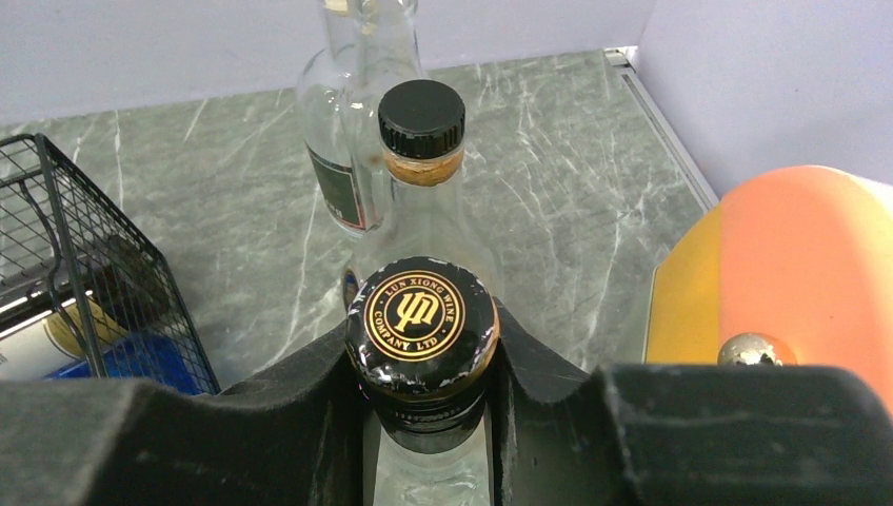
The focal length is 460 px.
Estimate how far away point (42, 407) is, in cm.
3.2
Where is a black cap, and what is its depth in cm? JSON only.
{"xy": [419, 105], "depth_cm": 14.7}
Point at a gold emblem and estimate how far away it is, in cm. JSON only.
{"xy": [414, 316], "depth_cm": 9.9}
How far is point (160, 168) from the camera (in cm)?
44.9
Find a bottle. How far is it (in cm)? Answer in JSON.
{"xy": [425, 229], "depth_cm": 19.0}
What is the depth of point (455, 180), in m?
0.169
